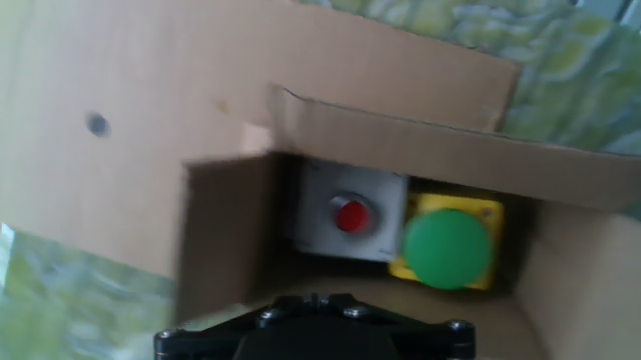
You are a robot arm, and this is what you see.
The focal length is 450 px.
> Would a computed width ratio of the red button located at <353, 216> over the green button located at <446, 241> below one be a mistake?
no
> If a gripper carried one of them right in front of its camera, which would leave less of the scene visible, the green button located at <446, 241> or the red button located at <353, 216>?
the green button
